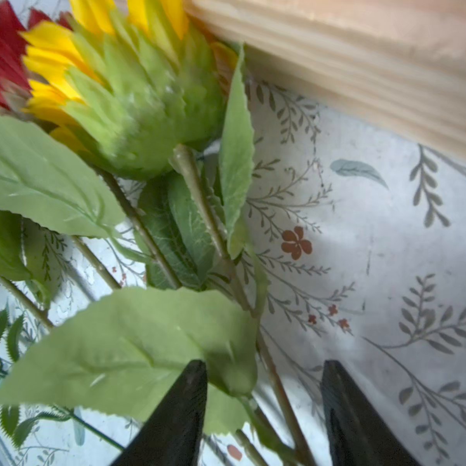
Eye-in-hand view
How far from the tips of my gripper is the flower stem seen at <101, 270> in inches? Answer: 5.0
